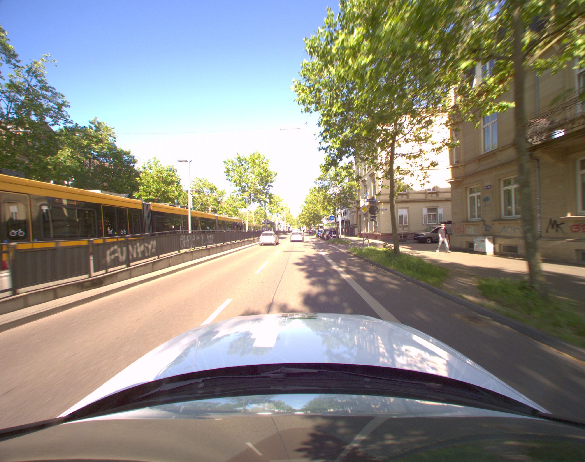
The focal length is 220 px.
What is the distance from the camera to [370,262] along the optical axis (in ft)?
33.1

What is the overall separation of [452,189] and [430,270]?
31.5ft

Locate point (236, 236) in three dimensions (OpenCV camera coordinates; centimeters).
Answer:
(-505, 57, 1845)

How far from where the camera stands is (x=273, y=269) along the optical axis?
8.62 meters

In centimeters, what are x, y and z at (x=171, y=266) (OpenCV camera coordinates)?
(-499, 143, 873)

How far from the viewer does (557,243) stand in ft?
26.6

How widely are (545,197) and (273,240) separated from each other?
691 inches

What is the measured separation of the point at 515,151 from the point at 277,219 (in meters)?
51.7

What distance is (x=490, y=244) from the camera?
35.3ft

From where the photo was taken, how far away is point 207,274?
25.5 ft

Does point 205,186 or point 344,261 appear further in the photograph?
point 205,186

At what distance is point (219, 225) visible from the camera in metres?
24.7

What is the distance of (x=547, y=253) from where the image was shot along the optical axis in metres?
8.44

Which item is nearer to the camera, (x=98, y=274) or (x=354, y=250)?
(x=98, y=274)

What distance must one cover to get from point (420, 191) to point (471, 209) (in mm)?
13995

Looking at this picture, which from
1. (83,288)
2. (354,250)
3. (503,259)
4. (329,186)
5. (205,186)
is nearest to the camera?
(83,288)

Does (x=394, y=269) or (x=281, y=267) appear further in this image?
(x=281, y=267)

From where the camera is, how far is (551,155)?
7.87 m

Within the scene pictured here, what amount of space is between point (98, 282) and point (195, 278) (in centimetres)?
233

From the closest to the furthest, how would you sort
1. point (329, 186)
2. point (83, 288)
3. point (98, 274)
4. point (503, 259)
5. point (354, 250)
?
point (83, 288)
point (98, 274)
point (503, 259)
point (354, 250)
point (329, 186)

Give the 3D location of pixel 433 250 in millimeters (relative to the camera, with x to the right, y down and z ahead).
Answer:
(9218, 1360, 14782)

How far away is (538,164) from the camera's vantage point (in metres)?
8.70

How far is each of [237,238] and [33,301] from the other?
46.7ft
